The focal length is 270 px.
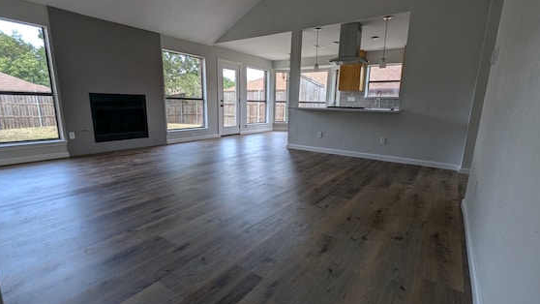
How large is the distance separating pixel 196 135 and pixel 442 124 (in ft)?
17.1

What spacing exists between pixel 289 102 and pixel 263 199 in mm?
3185

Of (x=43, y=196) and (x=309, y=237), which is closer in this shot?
(x=309, y=237)

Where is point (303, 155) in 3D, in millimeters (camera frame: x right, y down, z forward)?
(616, 67, 4941)

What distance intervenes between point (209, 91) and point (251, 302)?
613 cm

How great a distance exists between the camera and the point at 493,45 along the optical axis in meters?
3.44

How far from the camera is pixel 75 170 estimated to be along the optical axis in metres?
3.62

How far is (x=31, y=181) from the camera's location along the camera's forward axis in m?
3.13

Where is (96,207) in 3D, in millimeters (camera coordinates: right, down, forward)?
(-1586, 509, 2392)

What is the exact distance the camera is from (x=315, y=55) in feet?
25.6

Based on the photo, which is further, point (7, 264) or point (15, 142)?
point (15, 142)

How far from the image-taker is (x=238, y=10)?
5466 mm

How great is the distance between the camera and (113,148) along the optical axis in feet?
16.8

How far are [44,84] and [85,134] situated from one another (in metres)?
0.95

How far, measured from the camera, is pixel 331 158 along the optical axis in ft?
15.6

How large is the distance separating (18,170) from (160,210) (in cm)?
274

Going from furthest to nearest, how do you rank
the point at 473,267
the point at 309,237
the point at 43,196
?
the point at 43,196 → the point at 309,237 → the point at 473,267

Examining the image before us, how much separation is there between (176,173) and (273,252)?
224cm

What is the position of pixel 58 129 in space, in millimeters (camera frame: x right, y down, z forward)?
(-3547, -378, 4417)

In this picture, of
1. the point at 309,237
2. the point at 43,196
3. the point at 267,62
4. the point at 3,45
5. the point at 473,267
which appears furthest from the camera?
the point at 267,62

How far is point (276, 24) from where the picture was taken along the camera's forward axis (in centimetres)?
527

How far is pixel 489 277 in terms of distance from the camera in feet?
3.89
